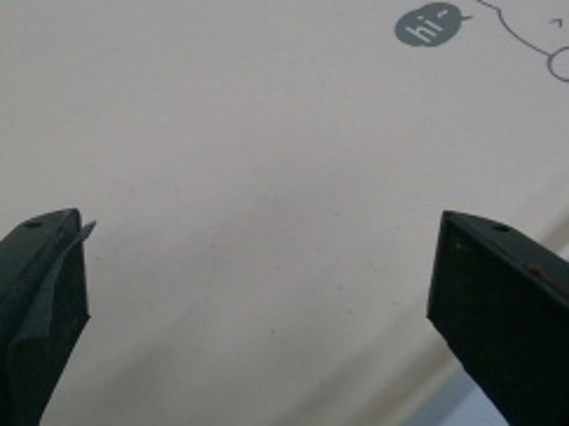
- Tell me if the rabbit drawing at (551, 1) is nearer to the camera than 40 cm.
(A) Yes
(B) No
- (A)
- Let me know whether the beige tray at (207, 172) is farther from the camera than 8.4 cm.
(A) No
(B) Yes
- (B)
- Estimate how far from the lens the surface at (99, 342) is.
(A) 18.2 cm
(B) 11.6 cm
- (B)
- How far does the camera sit from the surface at (455, 232)?
(A) 9.4 cm
(B) 18.8 cm
- (A)
